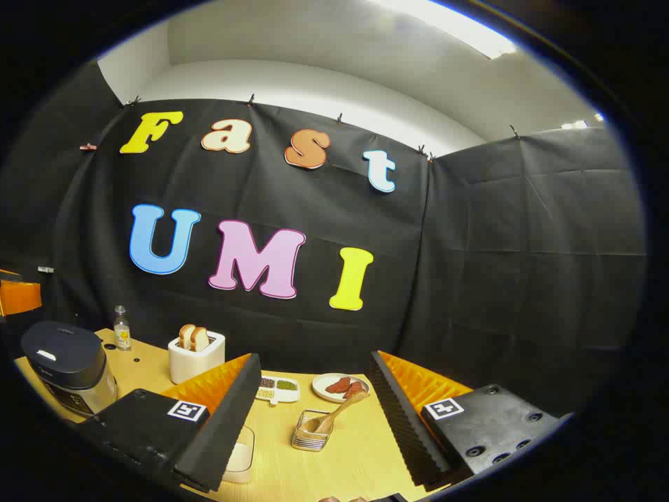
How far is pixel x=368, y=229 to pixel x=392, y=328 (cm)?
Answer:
57.4
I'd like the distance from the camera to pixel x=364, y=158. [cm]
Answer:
111.9
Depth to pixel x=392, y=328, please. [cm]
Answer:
104.8
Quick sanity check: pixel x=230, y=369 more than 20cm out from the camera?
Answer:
No
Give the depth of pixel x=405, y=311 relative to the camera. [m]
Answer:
1.090
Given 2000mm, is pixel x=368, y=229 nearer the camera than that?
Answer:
Yes
